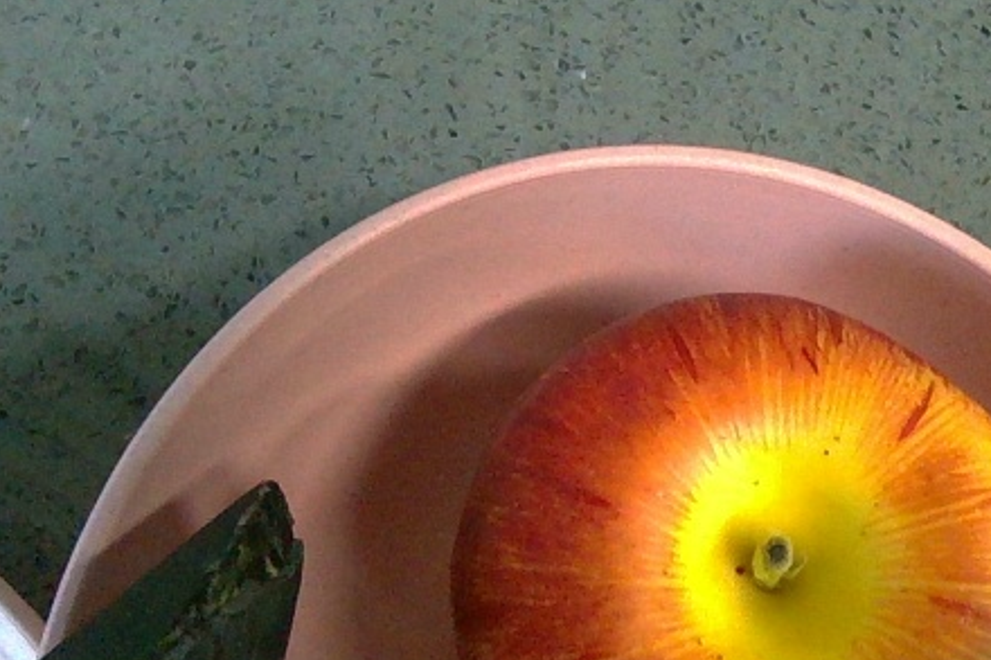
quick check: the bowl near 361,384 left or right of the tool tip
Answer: left
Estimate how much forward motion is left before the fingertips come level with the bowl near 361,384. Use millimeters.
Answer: 27 millimeters
